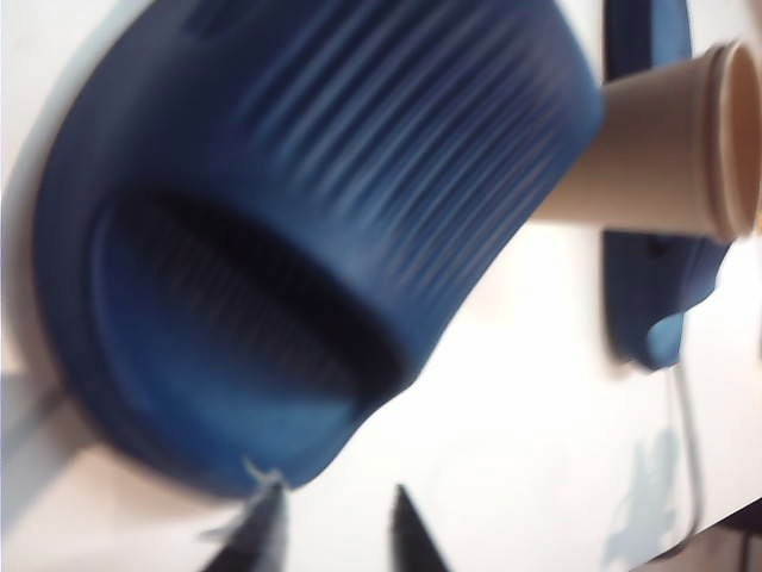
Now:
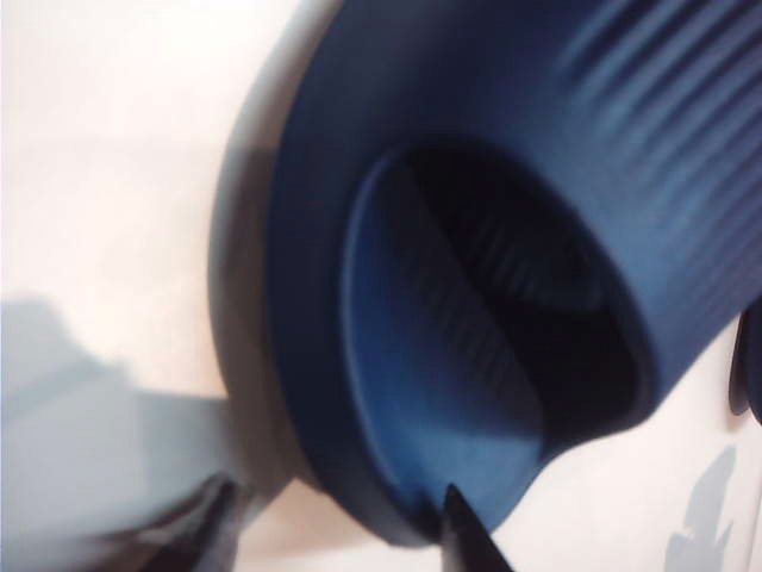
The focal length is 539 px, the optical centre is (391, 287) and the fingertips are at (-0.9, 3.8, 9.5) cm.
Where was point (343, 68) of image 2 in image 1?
[84, 133]
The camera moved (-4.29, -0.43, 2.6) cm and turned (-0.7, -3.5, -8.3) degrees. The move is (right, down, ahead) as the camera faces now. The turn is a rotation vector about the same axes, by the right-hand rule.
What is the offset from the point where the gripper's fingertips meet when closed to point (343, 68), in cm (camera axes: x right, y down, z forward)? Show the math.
Same point in image 1: (84, 133)
Lens distortion: small
With the camera's turn undone = (84, 133) rotated by (0.7, 3.5, 8.3) degrees = (150, 91)
Parallax in x = 150 - 343 = -193 px
Pixels from centre = 150 - 391 = -241 px
Depth = (focal length * move right - pixels from centre * move ahead) / parallax = (539 * (-4.29) - (-241) * 2.6) / (-193) = (-2312.31 - (-626.6)) / (-193) = -1685.71 / (-193) = 8.7 cm
Right of the camera = (x - centre x) * depth / focal length = (343 - 391) * 8.7 / 539 = -0.8 cm
Down from the camera = (y - centre y) * depth / focal length = (68 - 287) * 8.7 / 539 = -3.5 cm
Offset = (right, down, depth) - fingertips = (-0.8, -3.5, 8.7) - (-0.9, 3.8, 9.5) = (0.1, -7.3, -0.8) cm
Between the fingers? no
